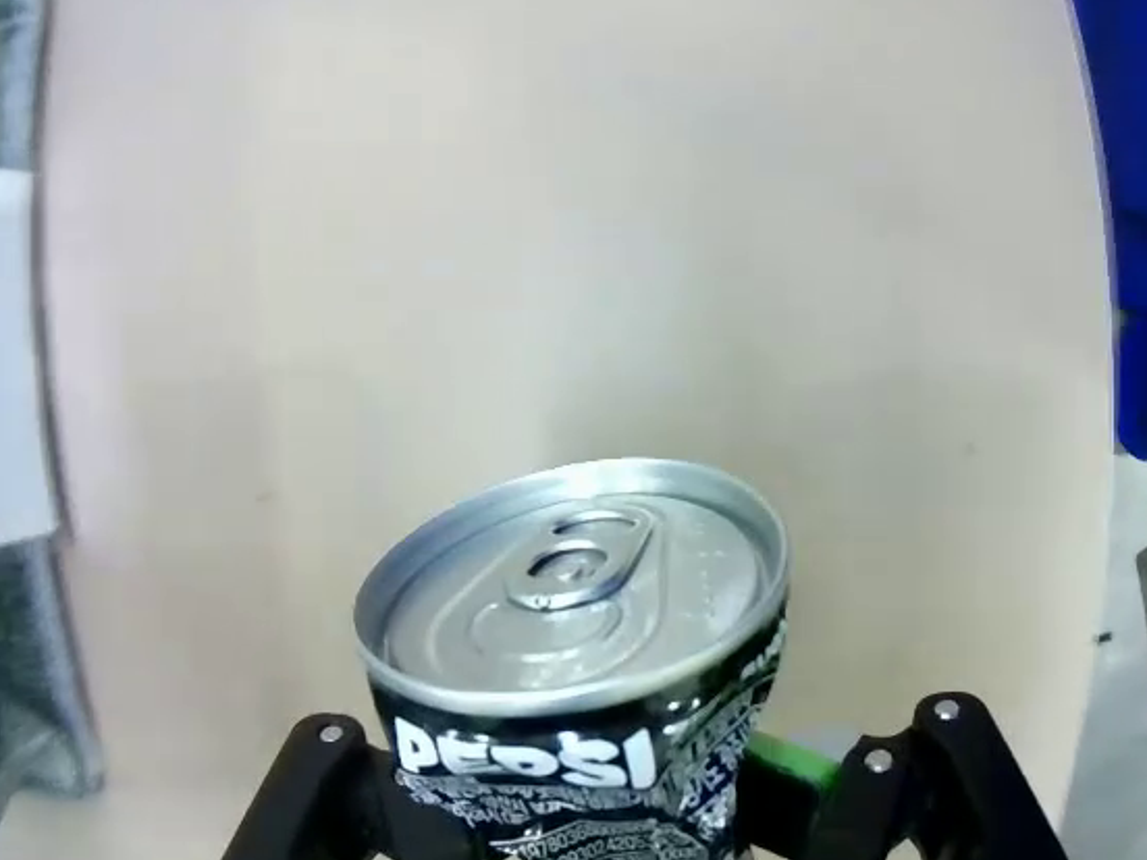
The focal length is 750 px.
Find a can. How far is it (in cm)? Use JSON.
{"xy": [572, 638], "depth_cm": 8.7}
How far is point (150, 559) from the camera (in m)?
0.181
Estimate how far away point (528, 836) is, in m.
0.085
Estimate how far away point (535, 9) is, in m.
0.162
